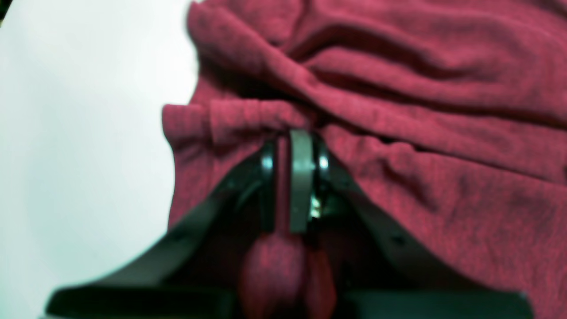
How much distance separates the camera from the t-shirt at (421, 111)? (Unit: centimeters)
11.1
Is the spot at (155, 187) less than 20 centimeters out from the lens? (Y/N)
Y
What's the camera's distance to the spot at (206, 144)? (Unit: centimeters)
11.1
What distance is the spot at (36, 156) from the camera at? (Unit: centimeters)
13.0
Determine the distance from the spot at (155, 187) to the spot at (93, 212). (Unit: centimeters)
3.7
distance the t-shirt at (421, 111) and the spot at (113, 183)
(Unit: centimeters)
15.6
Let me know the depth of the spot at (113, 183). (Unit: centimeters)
12.3
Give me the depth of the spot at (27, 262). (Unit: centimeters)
12.6
